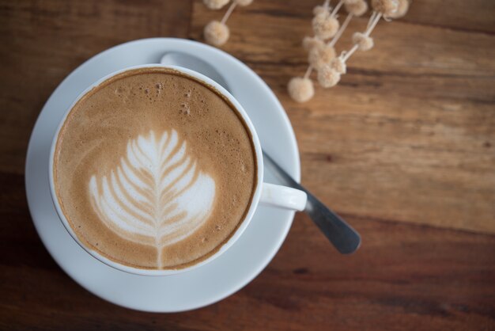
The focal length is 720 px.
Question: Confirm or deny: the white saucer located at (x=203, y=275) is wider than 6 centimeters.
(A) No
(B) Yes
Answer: B

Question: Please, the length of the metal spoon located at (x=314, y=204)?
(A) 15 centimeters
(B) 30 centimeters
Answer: A

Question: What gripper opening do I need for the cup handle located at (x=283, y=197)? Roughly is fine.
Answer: 1 centimeter

